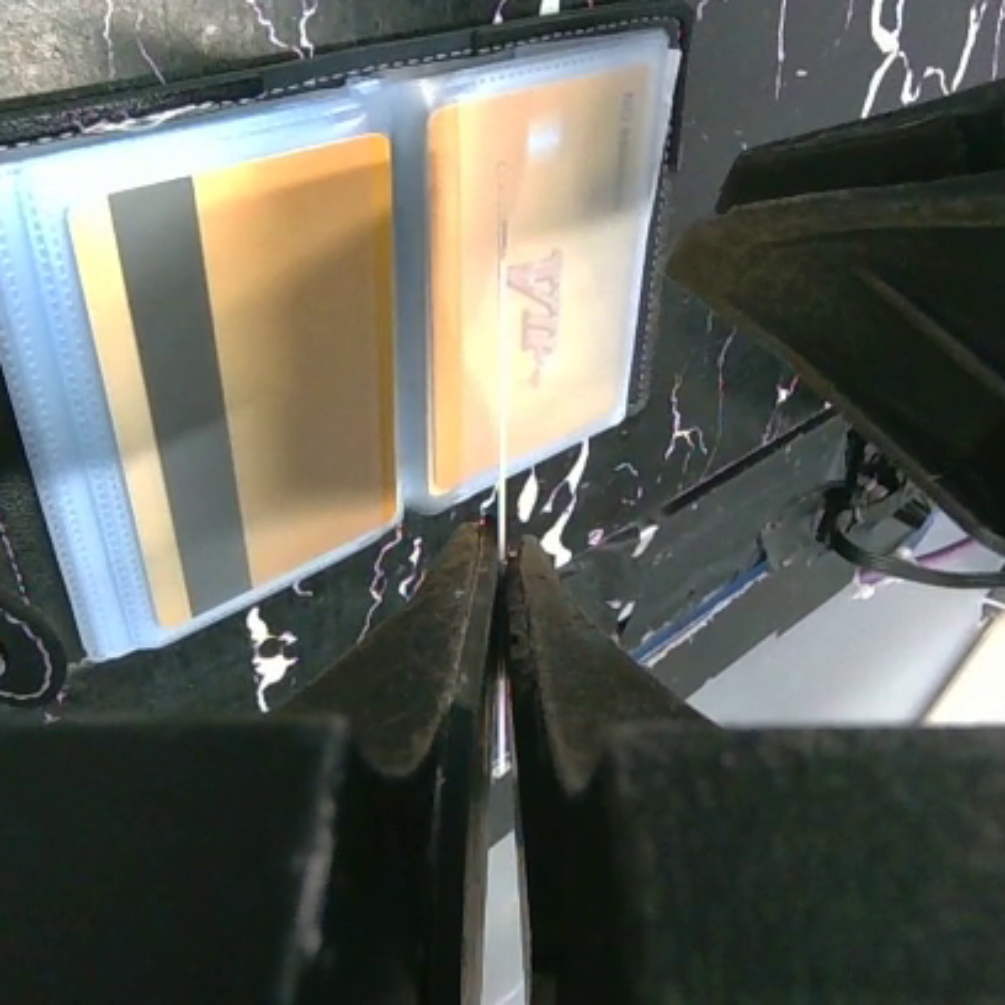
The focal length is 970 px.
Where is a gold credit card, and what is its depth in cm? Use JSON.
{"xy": [237, 284], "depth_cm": 15.5}
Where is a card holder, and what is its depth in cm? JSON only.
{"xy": [166, 291], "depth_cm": 14.7}
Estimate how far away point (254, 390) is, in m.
0.168
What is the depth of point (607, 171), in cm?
19.9
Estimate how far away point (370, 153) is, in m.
0.160
